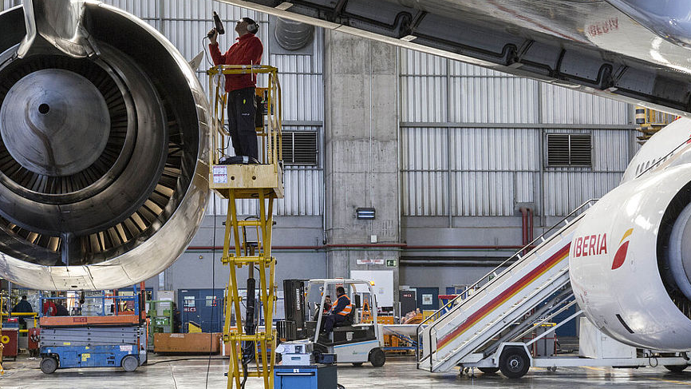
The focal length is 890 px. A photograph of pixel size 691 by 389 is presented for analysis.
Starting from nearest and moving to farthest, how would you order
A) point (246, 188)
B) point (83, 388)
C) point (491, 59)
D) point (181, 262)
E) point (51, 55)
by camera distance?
point (51, 55)
point (491, 59)
point (246, 188)
point (83, 388)
point (181, 262)

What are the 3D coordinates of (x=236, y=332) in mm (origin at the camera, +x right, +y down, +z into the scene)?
(-1441, 1827, 11907)

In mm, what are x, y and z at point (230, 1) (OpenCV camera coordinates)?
(-722, -1218, 5626)

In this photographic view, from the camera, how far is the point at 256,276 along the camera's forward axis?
33140mm

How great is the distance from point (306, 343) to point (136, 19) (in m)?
7.09

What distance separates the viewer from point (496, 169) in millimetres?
32328

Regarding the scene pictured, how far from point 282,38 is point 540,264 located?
47.4 feet

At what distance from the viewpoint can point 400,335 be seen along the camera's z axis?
26820 millimetres

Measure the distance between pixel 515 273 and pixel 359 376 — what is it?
447 cm

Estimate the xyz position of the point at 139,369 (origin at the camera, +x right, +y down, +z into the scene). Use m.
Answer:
(-5.56, 4.71, 24.33)

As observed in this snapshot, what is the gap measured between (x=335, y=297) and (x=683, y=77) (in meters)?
23.3

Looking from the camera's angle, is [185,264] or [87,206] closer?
[87,206]

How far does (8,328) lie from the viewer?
2843 cm

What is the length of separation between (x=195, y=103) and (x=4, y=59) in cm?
113

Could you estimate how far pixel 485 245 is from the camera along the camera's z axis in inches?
1255

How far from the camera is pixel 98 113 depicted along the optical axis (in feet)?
16.6

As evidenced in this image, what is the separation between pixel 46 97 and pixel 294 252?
2689 cm

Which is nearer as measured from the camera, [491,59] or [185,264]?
[491,59]

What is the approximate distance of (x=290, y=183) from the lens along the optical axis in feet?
104

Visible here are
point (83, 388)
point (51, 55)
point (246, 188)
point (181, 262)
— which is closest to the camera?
point (51, 55)

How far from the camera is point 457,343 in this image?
21191 millimetres

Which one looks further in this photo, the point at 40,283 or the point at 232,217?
the point at 232,217

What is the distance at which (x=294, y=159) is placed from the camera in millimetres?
31661
